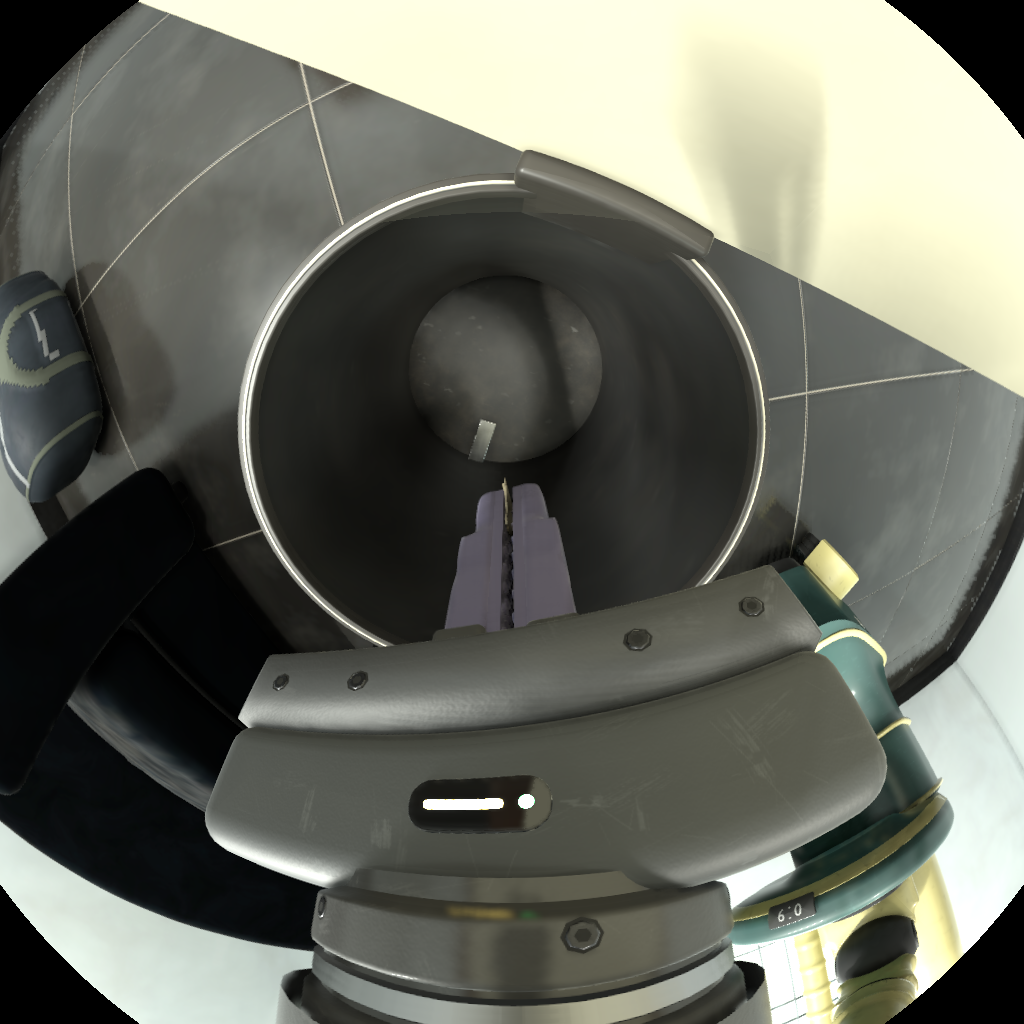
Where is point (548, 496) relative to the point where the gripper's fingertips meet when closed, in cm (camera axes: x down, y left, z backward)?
(-1.5, -3.6, -23.5)

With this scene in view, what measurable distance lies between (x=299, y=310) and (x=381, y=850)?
17.5 cm

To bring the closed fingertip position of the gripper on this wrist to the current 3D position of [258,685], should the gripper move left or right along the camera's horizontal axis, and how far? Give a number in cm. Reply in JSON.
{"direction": "left", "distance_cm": 5.7}

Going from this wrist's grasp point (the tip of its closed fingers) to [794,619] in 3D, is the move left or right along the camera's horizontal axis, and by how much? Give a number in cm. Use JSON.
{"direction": "right", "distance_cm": 4.5}

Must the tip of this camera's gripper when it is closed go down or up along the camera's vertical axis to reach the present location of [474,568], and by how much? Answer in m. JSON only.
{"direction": "down", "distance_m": 0.017}

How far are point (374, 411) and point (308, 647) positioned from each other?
648 mm

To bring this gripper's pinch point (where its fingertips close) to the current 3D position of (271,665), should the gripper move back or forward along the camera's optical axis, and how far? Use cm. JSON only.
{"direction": "back", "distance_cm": 8.3}

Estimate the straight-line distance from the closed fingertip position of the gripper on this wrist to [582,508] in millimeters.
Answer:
195

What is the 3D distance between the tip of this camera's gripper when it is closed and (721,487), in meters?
0.12

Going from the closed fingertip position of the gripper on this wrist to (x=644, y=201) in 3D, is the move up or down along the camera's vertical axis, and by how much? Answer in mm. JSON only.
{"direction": "up", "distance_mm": 98}

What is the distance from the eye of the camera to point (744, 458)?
160 mm

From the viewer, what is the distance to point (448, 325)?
1.322 ft

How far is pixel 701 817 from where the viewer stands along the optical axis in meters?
0.03

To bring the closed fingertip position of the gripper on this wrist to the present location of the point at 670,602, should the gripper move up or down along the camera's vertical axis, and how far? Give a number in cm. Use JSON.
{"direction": "down", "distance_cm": 1.7}

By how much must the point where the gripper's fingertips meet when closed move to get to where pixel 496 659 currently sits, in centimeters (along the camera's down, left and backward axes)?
(2.6, 0.4, 9.2)

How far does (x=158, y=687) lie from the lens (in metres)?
0.34

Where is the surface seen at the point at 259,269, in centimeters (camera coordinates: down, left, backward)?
(-33.0, 34.4, -36.5)

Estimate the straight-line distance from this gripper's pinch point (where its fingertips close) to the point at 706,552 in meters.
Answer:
0.11

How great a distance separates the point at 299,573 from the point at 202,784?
579 millimetres

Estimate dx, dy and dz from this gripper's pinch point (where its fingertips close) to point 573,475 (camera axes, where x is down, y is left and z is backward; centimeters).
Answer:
(-3.7, -6.3, -24.3)
